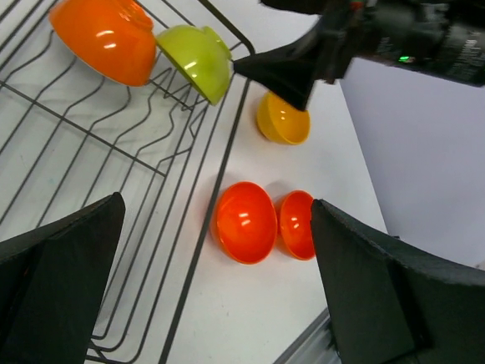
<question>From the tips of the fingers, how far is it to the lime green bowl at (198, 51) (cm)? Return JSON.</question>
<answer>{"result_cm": 26.5}</answer>
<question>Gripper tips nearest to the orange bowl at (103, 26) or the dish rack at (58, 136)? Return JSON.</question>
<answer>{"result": "orange bowl"}</answer>
